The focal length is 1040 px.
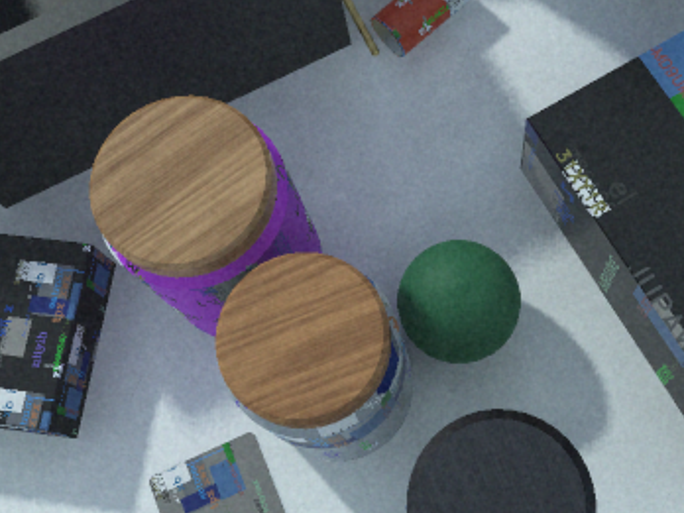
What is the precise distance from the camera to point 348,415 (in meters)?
0.385

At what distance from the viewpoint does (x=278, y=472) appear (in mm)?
492

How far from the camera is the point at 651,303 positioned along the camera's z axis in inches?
16.88

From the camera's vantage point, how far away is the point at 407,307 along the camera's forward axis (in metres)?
0.461

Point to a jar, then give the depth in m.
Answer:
(315, 356), 0.380 m

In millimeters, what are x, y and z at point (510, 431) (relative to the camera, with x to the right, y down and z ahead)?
(59, 61, 365)

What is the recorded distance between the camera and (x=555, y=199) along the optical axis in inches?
19.12

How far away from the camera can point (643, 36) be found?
0.531 meters

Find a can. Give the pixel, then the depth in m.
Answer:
(502, 508), 0.358 m

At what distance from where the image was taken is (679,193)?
440 millimetres

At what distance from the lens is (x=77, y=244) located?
0.496m
